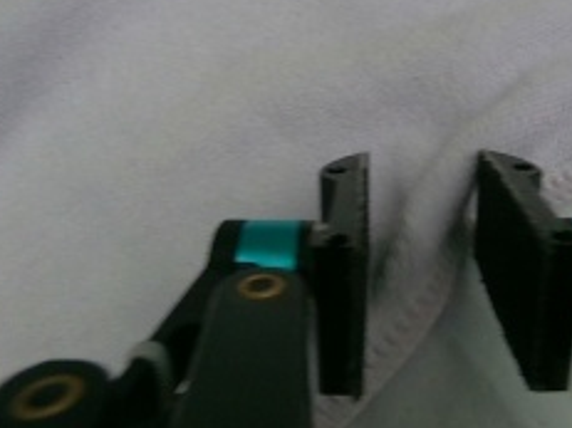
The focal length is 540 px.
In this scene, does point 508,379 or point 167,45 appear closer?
point 508,379

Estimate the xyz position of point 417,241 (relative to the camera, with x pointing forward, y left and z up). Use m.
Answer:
(0.090, -0.022, -0.005)

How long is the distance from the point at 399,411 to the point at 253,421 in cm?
5.4

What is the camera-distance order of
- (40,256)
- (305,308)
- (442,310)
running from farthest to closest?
(40,256) → (442,310) → (305,308)

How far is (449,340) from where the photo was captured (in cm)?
9.2

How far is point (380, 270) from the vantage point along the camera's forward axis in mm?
93

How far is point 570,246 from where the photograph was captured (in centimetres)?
6.3

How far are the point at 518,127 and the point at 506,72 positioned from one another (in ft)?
0.065

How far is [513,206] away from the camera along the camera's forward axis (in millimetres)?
74

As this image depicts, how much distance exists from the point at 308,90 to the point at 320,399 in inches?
2.64

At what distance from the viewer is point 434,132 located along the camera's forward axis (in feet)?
0.320

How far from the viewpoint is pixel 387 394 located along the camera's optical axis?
3.89 inches

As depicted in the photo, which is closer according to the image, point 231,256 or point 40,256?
point 231,256

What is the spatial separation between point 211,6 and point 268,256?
84 mm

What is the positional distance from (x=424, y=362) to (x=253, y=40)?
0.274ft

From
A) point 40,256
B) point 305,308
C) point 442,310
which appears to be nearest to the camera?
point 305,308

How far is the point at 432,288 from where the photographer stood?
0.087 metres

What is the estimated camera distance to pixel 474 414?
0.095 m

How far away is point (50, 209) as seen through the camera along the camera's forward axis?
124 millimetres

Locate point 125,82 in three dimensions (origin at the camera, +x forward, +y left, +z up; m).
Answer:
(0.132, 0.037, 0.031)

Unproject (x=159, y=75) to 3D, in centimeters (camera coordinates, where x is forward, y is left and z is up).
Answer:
(13.1, 2.9, 3.3)

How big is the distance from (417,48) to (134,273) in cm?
7.9

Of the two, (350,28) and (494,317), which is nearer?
(494,317)
